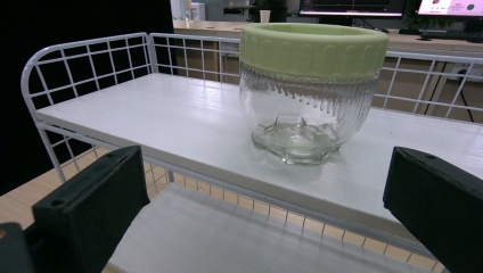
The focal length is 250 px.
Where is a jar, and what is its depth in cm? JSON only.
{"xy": [311, 64], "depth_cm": 11.3}
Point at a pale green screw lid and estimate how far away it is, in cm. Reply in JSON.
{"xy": [295, 48], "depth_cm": 11.2}
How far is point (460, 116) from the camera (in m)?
1.196
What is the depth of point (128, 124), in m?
0.201
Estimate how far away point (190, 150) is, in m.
0.166
